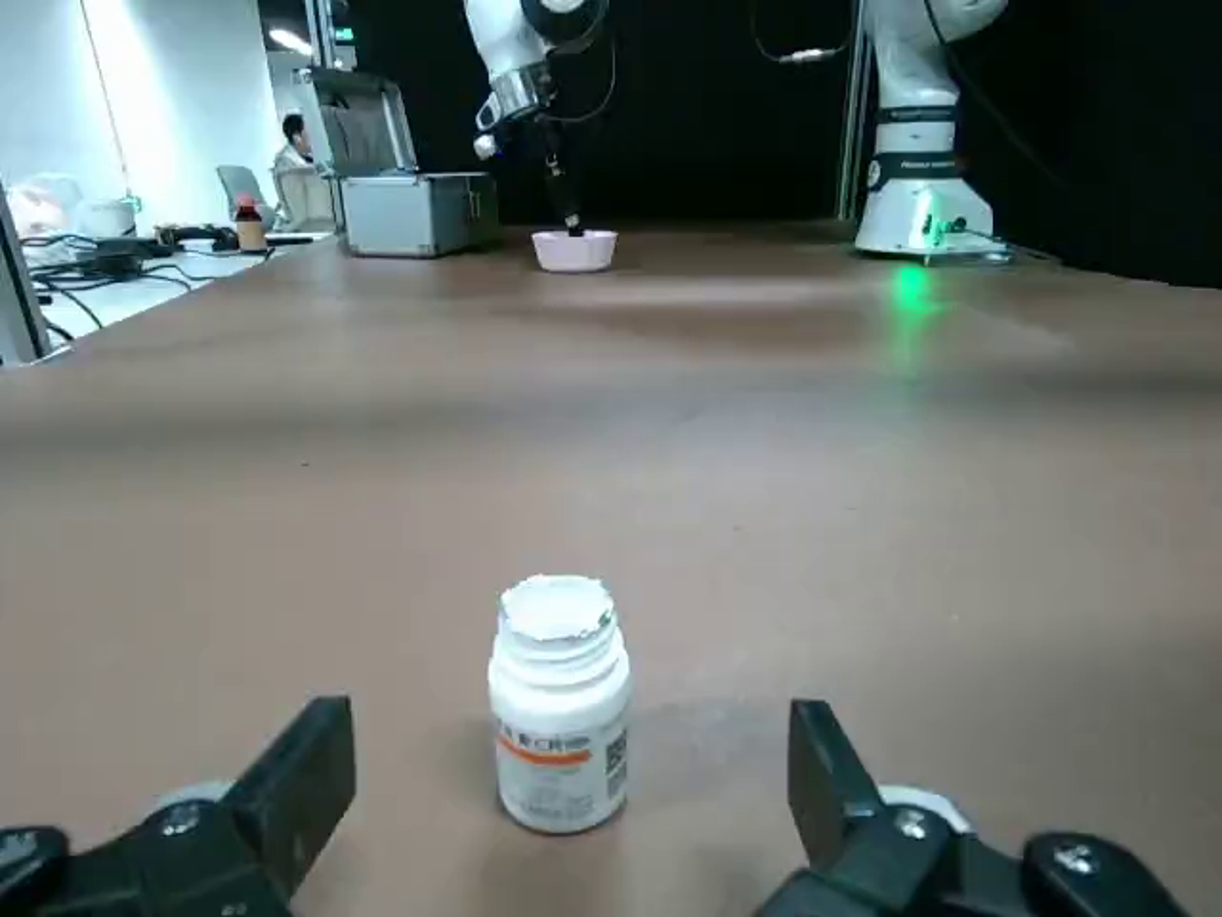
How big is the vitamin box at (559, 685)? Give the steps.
True size ≈ 6.2 cm
Opposite edges: (559, 575), (559, 833)
Size in the image = 833 − 575 = 258 px
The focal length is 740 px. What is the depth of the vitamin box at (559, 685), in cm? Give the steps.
Distance from the camera = focal length × true size ÷ size in the image = 740 × 6.2 ÷ 258 = 17.8 cm
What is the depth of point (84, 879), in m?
0.093
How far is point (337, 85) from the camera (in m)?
1.197
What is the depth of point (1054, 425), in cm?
43.6
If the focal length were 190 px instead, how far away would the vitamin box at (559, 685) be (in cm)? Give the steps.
Distance from the camera = focal length × true size ÷ size in the image = 190 × 6.2 ÷ 258 = 4.6 cm
